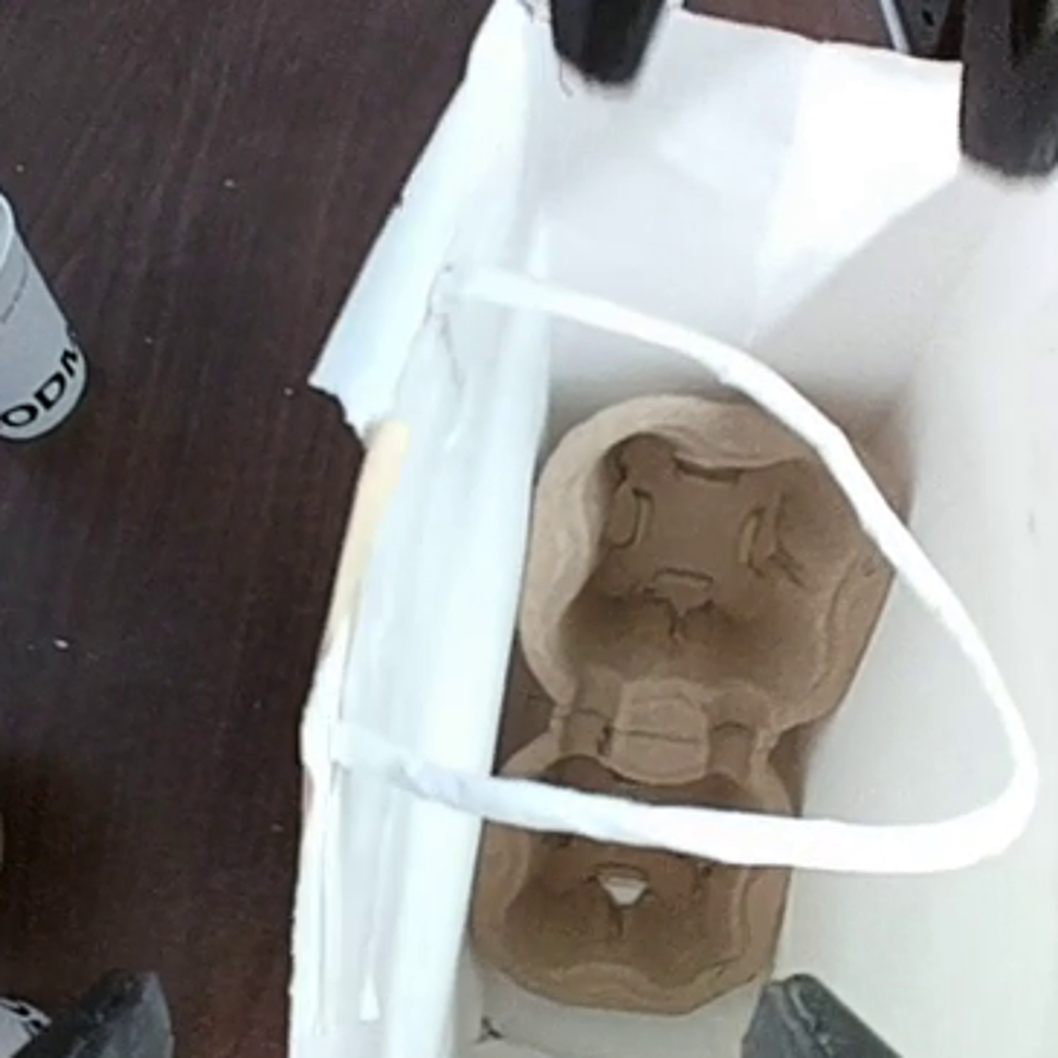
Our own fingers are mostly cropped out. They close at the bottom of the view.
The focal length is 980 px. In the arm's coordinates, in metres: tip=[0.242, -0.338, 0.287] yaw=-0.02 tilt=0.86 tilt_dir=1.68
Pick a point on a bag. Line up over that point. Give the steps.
Bag: at (1056, 520)
Where the gripper would land: (554, 970)
Error right in the image ≈ 0.104 m
Error up in the image ≈ 0.078 m
Image right, in the arm's axes = (cos(yaw), sin(yaw)) = (cos(-0.02), sin(-0.02)) = (1.000, -0.020)
Image up, in the arm's axes = (-sin(yaw), cos(yaw)) = (0.020, 1.000)
Move = error right * image right + error up * image up = 0.104 * (1.000, -0.020) + 0.078 * (0.020, 1.000) = (0.106, 0.076) m
New position = tip + move = (0.242, -0.338) + (0.106, 0.076) = (0.348, -0.262) m
Distance to move = sqrt(0.106^2 + 0.076^2) = 0.130 m
Lined up already (within 0.02 m)? 0.130 >= 0.02, so no
